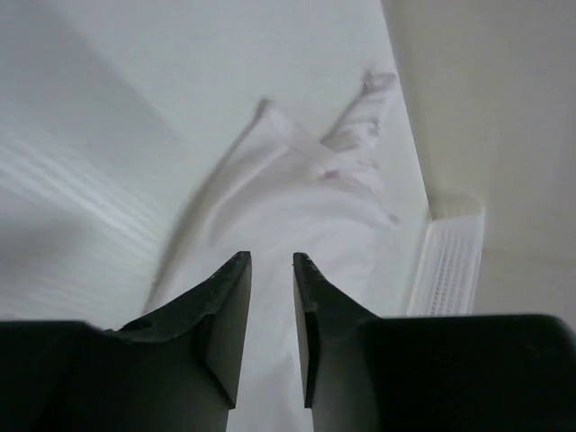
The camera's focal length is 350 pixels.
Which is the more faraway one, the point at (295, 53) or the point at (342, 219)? The point at (342, 219).
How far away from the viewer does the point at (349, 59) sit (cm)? 39.0 cm.
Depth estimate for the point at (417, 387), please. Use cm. 3.0 cm.
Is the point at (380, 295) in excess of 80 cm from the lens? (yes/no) No.
